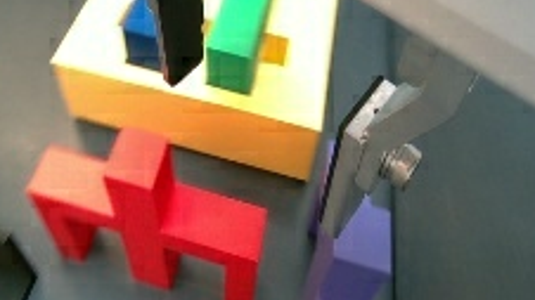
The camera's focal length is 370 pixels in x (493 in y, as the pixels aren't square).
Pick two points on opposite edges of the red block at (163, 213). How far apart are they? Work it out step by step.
Real span ≈ 15.4 cm
Edge pixels: (36, 170), (260, 246)
Span in pixels = √((260 - 36)² + (246 - 170)²) = 237 px
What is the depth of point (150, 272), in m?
0.274
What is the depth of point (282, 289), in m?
0.291
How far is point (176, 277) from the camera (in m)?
0.291
